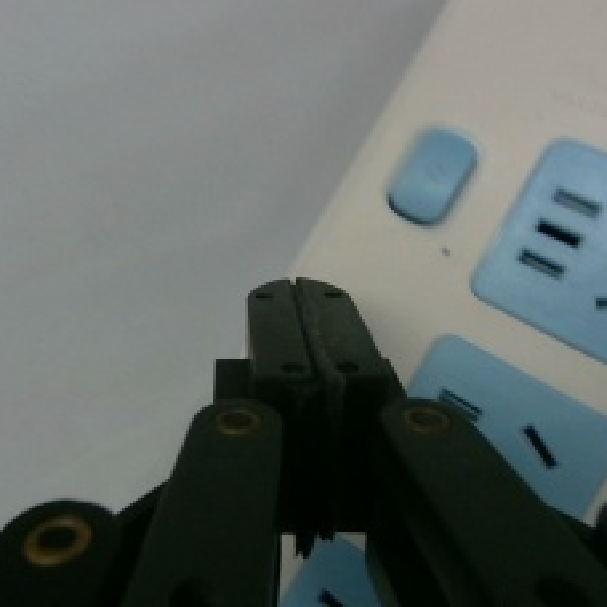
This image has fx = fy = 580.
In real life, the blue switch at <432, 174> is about 18 millimetres long.
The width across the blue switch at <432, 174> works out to 12 millimetres.
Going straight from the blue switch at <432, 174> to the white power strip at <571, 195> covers 24 millimetres.
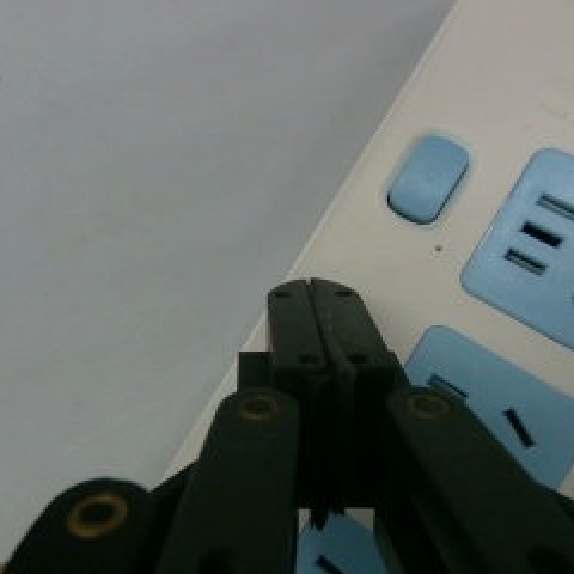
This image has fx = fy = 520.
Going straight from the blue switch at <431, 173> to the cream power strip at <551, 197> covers 23 millimetres.
